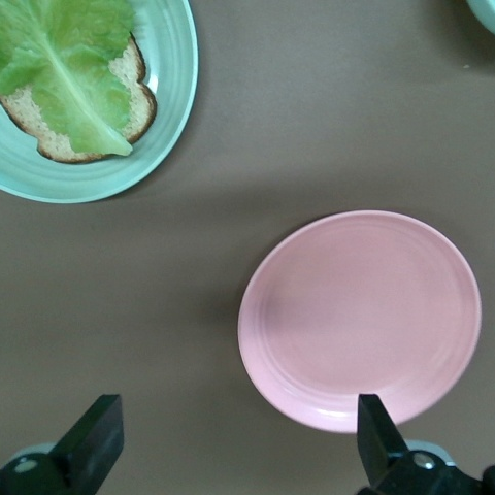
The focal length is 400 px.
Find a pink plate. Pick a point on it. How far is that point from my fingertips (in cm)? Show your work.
Where the fingertips would meet: at (241, 403), depth: about 16.4 cm
Pink plate: at (362, 304), depth: about 34.2 cm
Forward = object depth - fingertip depth = 34.2 - 16.4 = 17.8 cm
Right of the fingertips: about 9.3 cm
Down from the fingertips: about -1.7 cm
Total distance = sqrt(forward^2 + right^2 + down^2) = sqrt(17.8^2 + 9.3^2 + (-1.7)^2) = 20.2 cm
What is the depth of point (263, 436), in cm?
37.9
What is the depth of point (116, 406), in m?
0.145
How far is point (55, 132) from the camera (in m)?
0.273
